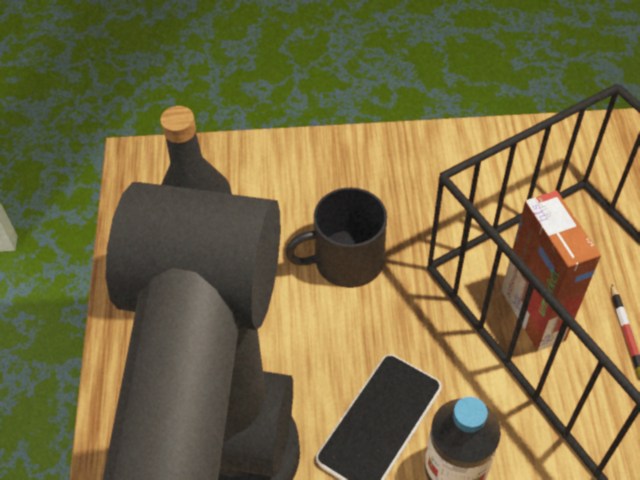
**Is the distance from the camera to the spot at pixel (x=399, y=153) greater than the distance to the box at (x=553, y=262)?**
yes

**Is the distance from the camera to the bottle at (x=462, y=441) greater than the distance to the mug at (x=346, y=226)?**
no

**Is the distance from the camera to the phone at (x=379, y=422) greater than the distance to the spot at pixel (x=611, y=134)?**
no

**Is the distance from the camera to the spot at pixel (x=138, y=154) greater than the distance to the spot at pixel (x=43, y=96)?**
no

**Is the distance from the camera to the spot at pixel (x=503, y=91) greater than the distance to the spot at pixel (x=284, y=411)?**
yes

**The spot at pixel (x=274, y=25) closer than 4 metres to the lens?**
yes

